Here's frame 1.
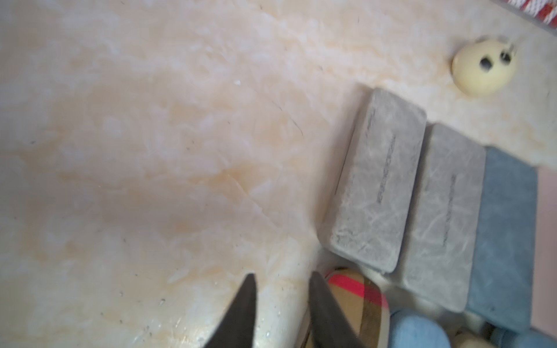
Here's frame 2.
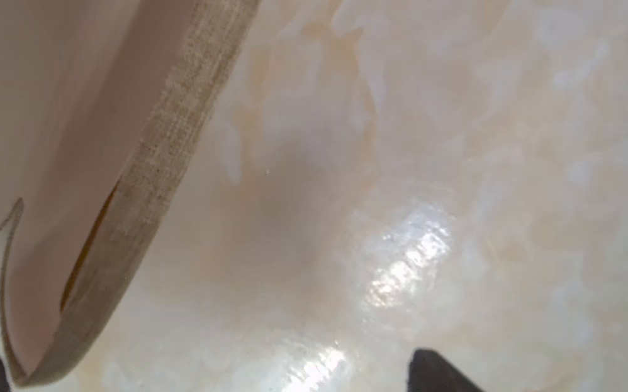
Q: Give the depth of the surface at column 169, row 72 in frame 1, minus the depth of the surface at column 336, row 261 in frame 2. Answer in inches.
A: 1.8
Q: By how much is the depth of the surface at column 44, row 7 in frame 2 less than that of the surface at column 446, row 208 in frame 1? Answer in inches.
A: 2.6
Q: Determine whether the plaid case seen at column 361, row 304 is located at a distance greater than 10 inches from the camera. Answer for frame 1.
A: no
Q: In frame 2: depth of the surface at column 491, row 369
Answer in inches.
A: 6.4
